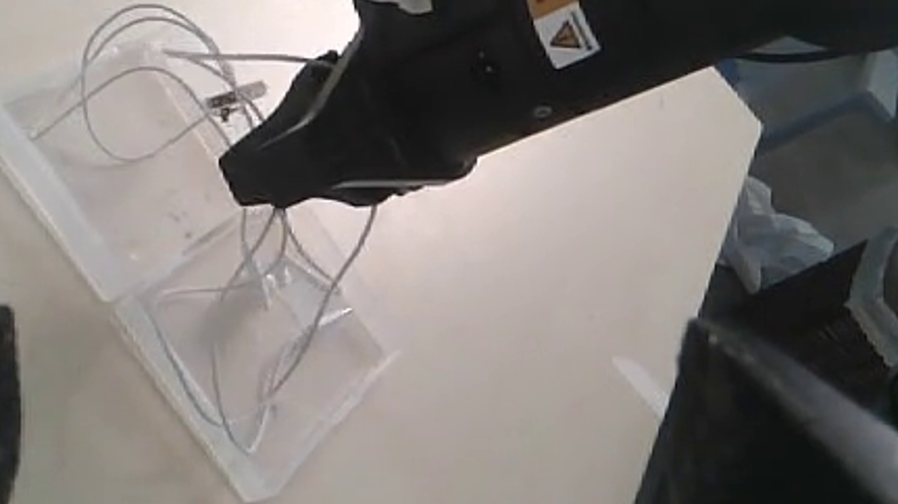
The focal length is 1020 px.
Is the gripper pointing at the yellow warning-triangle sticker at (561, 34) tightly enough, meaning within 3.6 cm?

no

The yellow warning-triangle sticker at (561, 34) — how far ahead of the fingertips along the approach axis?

18.9 cm from the fingertips.

